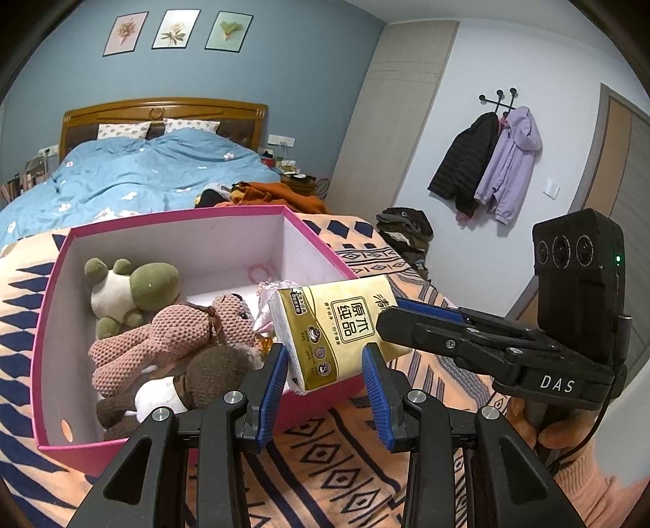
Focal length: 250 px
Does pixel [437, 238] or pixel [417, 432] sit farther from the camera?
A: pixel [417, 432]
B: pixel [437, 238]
B: pixel [437, 238]
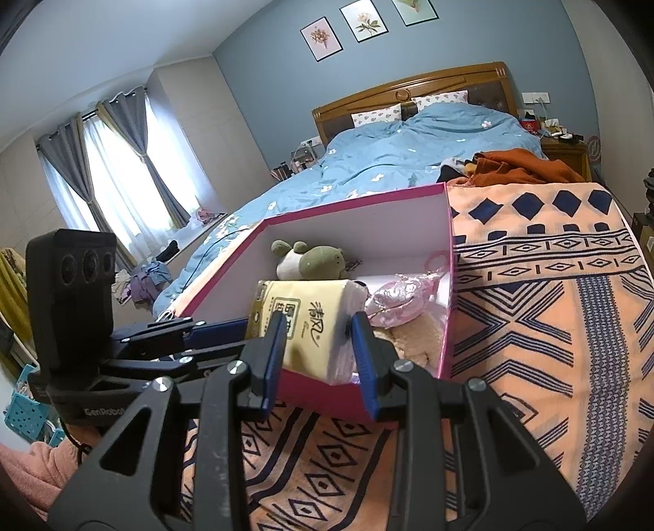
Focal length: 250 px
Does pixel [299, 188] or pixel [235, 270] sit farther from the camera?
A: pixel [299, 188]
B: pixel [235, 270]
A: pixel [299, 188]
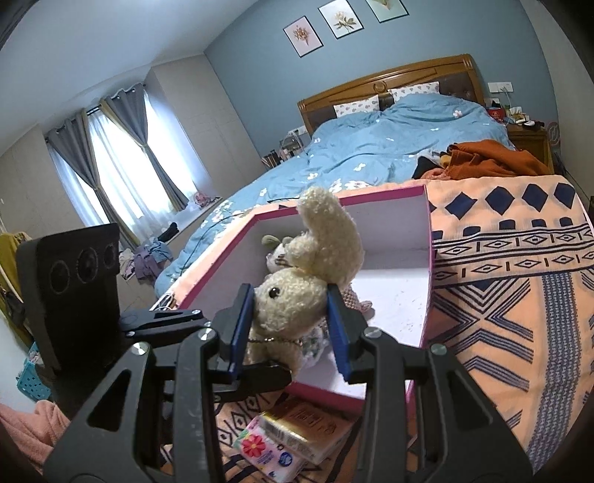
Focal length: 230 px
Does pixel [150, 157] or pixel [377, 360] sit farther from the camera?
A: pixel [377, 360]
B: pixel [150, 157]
B: pixel [150, 157]
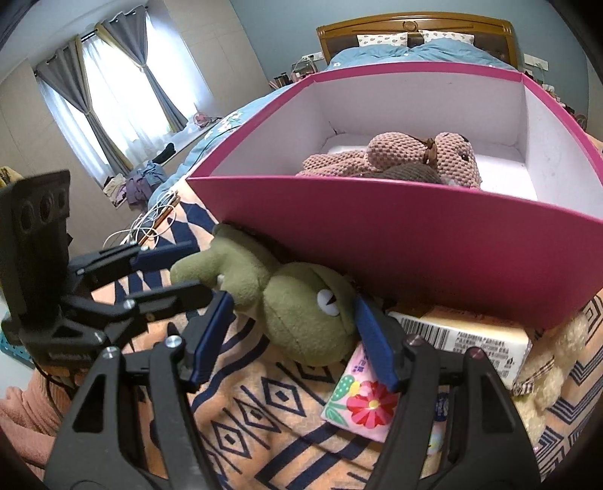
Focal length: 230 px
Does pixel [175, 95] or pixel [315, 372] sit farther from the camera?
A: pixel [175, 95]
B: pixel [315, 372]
A: pixel [175, 95]
